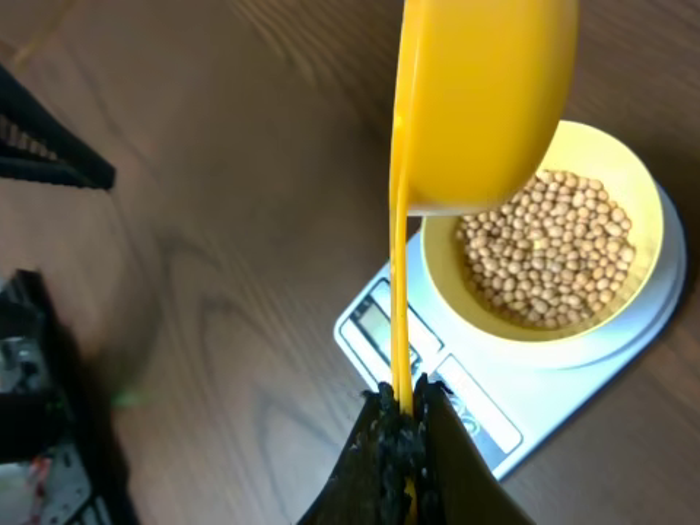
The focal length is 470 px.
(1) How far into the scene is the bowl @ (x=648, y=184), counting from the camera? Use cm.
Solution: Roughly 20.6 centimetres from the viewpoint.
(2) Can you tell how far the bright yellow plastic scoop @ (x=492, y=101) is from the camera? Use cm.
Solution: Somewhere near 8.9 centimetres.
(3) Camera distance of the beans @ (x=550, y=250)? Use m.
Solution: Roughly 0.257 metres.
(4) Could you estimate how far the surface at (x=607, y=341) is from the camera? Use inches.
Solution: Approximately 9.5 inches.
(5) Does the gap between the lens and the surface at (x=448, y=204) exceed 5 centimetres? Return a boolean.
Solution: True
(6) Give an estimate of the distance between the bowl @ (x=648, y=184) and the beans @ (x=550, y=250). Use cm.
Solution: About 6.4 centimetres, straight-line.
